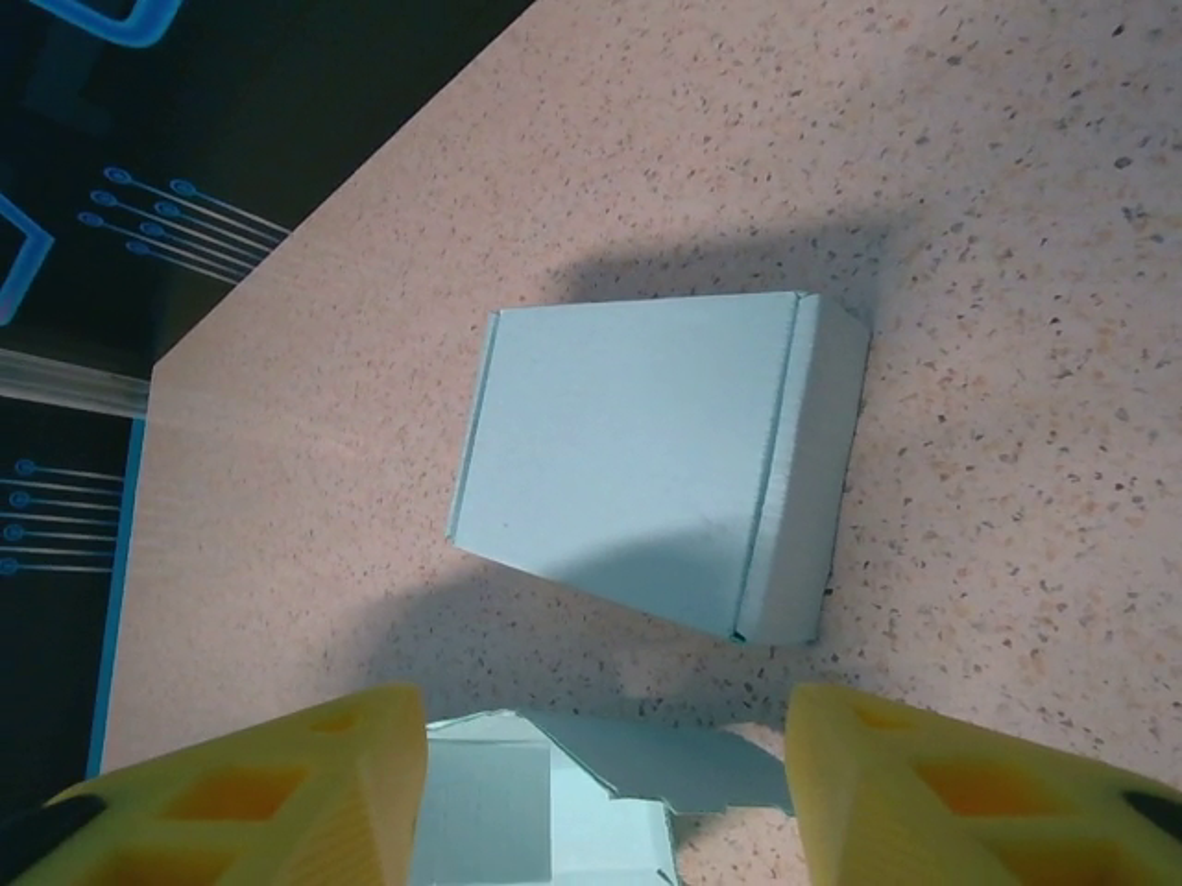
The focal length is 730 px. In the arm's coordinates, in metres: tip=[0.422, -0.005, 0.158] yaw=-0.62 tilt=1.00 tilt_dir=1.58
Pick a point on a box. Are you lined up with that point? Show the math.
Box: pixel (647, 464)
Going straight down, the gripper lands at: (966, 686)
Gap right in the picture ~ -0.075 m
Gap up in the picture ~ 0.069 m
Picture right, in the arm's axes = (cos(yaw), sin(yaw)) = (cos(-0.62), sin(-0.62)) = (0.814, -0.581)
Picture up, in the arm's axes = (-sin(yaw), cos(yaw)) = (0.581, 0.814)
Move = gap right * picture right + gap up * picture up = -0.075 * (0.814, -0.581) + 0.069 * (0.581, 0.814) = (-0.021, 0.100) m
New position = tip + move = (0.422, -0.005) + (-0.021, 0.100) = (0.401, 0.095) m
Distance to move = sqrt((-0.021)**2 + 0.100**2) = 0.102 m
Lined up (within 0.02 m)? 0.102 >= 0.02, so no
